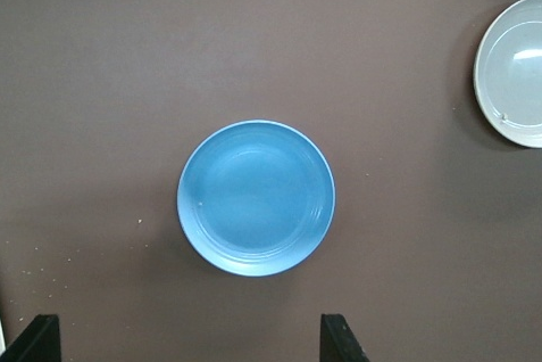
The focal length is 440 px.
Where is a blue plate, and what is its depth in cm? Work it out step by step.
Pixel: (257, 196)
Endpoints: (200, 254), (312, 142)
Size in pixels = √((312 - 200)² + (254 - 142)²) = 158 px
Actual size ≈ 19.7 cm
Distance from the camera = focal length × actual size / size in pixels = 440 × 19.7 / 158 = 54.9 cm
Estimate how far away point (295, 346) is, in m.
0.598
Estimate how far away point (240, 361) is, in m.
0.593
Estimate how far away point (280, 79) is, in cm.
56.3
